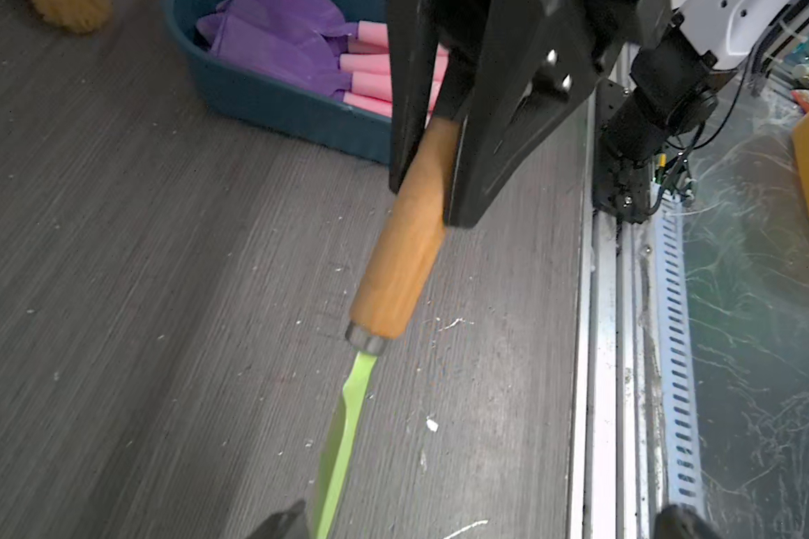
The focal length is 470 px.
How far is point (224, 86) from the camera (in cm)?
34.1
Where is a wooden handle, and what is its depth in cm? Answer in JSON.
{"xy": [411, 236], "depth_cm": 16.4}
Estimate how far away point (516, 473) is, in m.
0.34
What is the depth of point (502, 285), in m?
0.41
